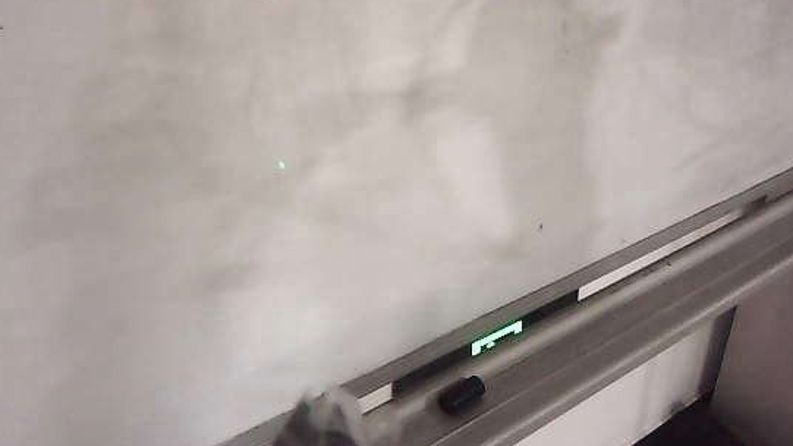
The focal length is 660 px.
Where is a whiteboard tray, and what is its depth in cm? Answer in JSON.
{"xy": [658, 302], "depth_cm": 56.4}
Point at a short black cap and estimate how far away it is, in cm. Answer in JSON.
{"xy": [462, 393], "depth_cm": 46.7}
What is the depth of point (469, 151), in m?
0.414
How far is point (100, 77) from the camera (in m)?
0.273
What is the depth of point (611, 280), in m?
0.573
